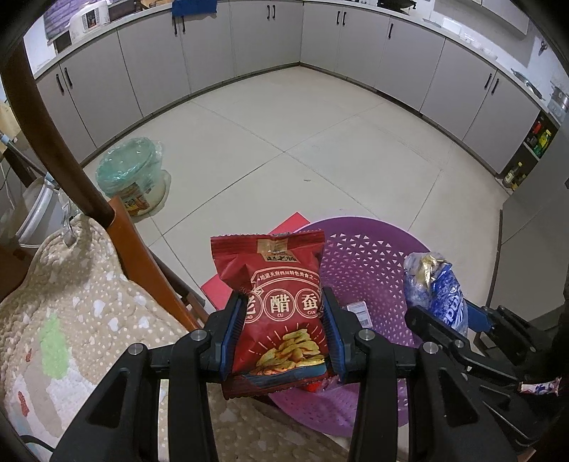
What is the depth value of the surface at (270, 216)? (in millimeters)
=> 757 mm
730 mm — is the surface at (197, 70) closer than that to the camera? Yes or no?
=> No
Estimate how far the red packet at (279, 302) lies from the surface at (173, 317) in the physical scene. (in millimeters)
=> 99 mm
From the camera, how far is the red packet at (279, 302)? (in millimeters)
=> 89 mm
Which is farther away in this picture, the surface at (214, 211) or the surface at (290, 52)?
=> The surface at (290, 52)
